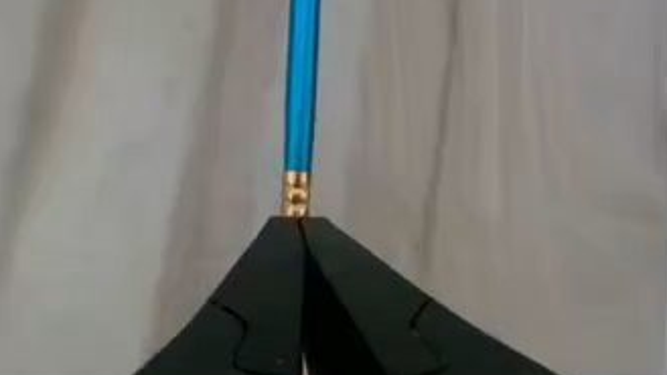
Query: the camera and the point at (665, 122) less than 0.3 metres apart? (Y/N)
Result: Y
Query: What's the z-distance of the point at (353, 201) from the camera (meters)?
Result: Maybe 0.19 metres.
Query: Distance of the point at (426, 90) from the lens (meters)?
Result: Approximately 0.20 metres.
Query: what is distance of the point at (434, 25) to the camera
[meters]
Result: The camera is 0.20 metres from the point at (434, 25).
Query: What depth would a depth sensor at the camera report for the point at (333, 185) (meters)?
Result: About 0.19 metres.
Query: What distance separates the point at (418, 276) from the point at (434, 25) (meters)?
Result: 0.07 metres or so.
